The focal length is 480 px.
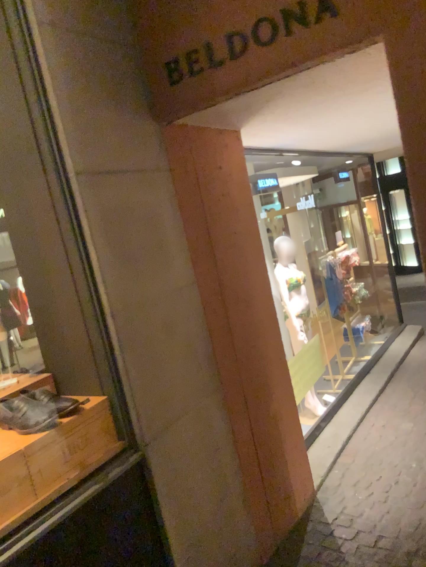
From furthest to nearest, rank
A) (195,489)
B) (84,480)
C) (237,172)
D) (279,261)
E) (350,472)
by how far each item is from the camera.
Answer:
(279,261) > (350,472) > (237,172) > (195,489) > (84,480)

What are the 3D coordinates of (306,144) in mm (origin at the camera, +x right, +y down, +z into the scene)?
(743, -1052, 3746)

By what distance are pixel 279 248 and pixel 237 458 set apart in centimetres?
266

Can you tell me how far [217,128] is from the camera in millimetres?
2379

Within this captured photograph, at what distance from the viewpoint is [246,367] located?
7.80 ft

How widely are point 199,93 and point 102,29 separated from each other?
0.44 m

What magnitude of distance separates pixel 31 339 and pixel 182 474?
0.83 meters

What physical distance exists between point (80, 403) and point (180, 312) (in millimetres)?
547

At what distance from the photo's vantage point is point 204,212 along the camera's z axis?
223 cm

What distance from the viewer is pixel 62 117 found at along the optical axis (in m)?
1.62

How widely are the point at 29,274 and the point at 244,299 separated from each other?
41.8 inches

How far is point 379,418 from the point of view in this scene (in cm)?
375

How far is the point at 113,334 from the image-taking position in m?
1.70

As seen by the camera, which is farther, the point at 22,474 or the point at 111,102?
the point at 111,102

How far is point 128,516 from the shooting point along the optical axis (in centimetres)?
167

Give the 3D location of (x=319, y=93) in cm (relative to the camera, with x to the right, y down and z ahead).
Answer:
(48, -82, 212)

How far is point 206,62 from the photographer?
185 centimetres

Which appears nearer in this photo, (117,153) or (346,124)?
(117,153)

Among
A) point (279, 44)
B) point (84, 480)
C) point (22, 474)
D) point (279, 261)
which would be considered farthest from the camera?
point (279, 261)

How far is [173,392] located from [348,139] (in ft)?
9.13

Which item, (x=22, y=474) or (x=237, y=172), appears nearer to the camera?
(x=22, y=474)

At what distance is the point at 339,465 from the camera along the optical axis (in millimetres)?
3092

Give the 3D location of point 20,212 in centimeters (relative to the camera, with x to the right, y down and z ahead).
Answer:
(-73, -25, 181)
